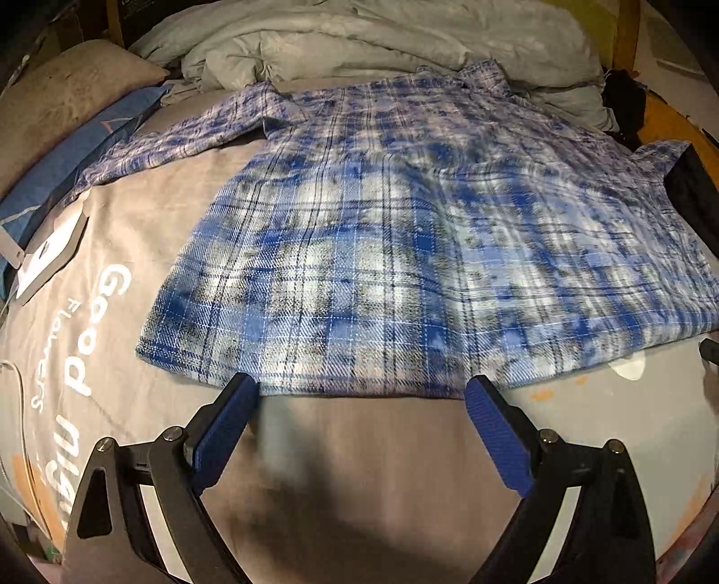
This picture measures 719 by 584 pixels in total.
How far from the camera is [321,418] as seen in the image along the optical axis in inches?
4.12

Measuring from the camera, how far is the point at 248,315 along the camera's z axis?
124 millimetres

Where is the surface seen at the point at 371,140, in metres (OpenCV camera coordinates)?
(0.013, -0.154, 0.236)

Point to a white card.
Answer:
(49,250)

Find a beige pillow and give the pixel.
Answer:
(67, 93)

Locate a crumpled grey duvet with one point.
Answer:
(360, 40)

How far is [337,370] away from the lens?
0.11 metres

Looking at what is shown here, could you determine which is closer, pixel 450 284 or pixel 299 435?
pixel 299 435

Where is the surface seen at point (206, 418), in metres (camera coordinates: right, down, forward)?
(-0.048, 0.038, 0.073)

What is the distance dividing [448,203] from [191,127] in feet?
1.29

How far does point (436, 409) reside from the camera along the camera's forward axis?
0.11 meters

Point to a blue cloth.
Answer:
(81,152)

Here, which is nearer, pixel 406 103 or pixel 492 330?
pixel 492 330

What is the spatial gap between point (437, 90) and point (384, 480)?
0.55m

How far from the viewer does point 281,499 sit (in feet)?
0.28

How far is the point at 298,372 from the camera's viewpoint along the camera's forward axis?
0.11 m

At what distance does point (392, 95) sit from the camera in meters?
0.36

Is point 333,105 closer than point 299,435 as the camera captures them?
No

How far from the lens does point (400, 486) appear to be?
3.48 inches

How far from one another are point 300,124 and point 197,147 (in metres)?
0.13

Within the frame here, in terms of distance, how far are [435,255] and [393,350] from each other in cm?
5.9
